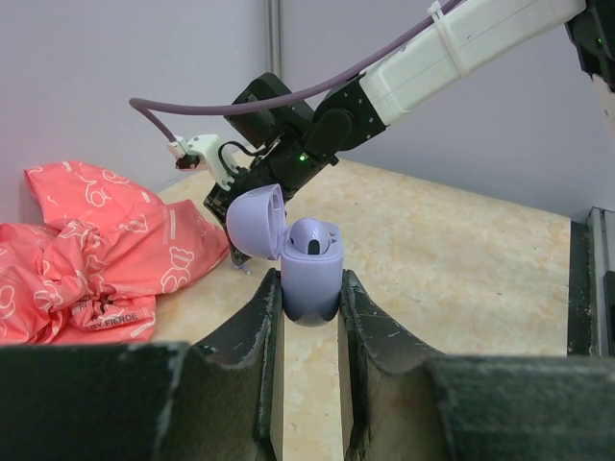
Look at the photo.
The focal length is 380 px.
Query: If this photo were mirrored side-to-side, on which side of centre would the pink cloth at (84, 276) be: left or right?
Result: right
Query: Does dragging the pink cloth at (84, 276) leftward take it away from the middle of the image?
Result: yes
